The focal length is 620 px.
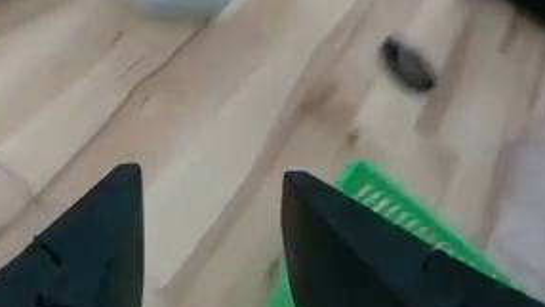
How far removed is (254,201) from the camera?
0.46 m

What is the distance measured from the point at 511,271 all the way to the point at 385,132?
14.0 cm

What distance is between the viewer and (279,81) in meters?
0.53

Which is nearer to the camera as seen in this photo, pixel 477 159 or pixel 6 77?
pixel 6 77

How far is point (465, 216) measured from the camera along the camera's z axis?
53.4 centimetres

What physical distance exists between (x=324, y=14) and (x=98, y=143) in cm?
28.4

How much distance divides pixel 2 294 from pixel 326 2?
58.7 centimetres

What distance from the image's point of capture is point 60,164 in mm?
400

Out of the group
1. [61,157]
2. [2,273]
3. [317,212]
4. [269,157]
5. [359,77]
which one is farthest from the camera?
[359,77]

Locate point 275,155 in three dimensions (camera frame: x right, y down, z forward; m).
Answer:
(0.000, 0.001, 0.485)

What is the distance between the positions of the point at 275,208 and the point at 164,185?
0.08 metres

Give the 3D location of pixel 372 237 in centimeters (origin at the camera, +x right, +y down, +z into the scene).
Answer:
(1.2, 1.0, 8.4)

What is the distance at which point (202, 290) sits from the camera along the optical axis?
40.0cm

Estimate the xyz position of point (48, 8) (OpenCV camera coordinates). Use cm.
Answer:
(-17.9, -11.5, 46.6)

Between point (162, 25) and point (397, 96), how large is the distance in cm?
22.3

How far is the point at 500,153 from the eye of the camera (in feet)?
1.96

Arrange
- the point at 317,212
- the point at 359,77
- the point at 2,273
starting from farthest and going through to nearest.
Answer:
the point at 359,77
the point at 317,212
the point at 2,273

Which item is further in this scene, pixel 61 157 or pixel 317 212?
pixel 61 157

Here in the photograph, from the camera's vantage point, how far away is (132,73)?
0.47 m

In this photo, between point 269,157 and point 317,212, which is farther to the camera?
point 269,157

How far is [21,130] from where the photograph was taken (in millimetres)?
401

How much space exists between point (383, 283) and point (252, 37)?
489 millimetres

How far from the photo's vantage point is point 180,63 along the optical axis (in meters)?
0.49
